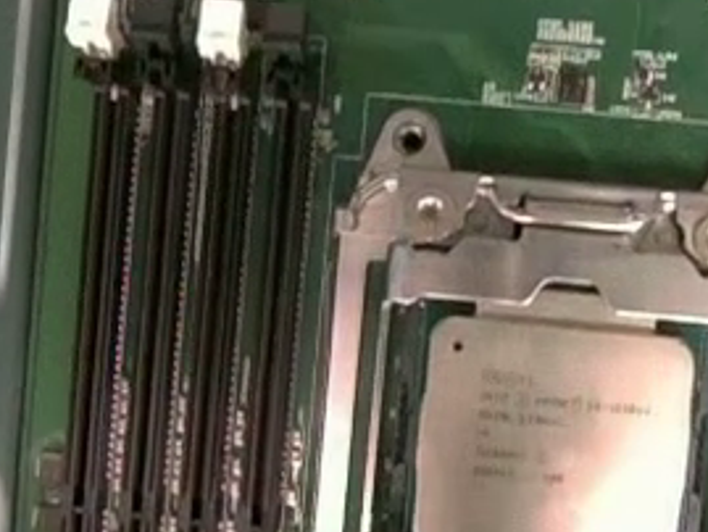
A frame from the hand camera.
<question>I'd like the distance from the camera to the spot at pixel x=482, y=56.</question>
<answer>Around 0.174 m.</answer>
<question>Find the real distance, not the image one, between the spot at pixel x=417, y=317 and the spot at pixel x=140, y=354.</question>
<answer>About 0.047 m apart.</answer>
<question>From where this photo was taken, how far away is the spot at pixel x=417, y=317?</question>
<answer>Close to 0.170 m.</answer>
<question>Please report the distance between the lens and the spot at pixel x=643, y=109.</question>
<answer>Roughly 0.171 m.</answer>
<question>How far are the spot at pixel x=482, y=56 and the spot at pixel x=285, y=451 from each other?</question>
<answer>Just about 0.074 m.</answer>
